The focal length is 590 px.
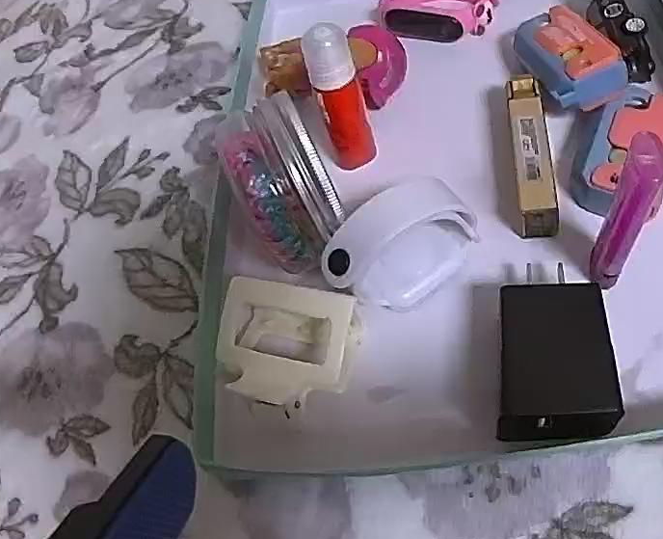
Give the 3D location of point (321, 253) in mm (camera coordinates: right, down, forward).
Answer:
(-4, -6, 225)

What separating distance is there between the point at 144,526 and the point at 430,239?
0.184m

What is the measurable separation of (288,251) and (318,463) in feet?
0.264

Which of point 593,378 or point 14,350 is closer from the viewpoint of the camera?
point 593,378

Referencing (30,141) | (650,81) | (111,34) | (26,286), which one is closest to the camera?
(650,81)

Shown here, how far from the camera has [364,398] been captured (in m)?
0.225

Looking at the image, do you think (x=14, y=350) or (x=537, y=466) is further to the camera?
(x=14, y=350)

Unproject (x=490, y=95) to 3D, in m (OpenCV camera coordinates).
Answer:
(0.079, -0.089, 0.287)

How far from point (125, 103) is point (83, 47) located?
0.102m

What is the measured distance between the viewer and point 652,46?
0.286 m

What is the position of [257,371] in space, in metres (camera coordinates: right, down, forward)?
(-0.027, 0.037, 0.215)

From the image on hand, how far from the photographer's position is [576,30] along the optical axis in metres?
0.257

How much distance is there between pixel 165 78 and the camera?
357 mm

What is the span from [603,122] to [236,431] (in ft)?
0.679

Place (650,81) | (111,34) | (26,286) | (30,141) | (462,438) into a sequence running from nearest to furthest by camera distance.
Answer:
(462,438) → (650,81) → (26,286) → (30,141) → (111,34)

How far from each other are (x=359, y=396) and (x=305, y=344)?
3.1 cm

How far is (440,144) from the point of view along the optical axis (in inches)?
10.95

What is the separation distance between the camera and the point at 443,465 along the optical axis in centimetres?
19.3

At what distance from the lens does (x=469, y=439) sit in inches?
8.20

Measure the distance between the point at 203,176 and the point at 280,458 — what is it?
15.4 cm

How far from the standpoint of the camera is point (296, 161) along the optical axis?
0.678 feet

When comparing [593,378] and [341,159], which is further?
[341,159]

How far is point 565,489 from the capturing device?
0.192 m
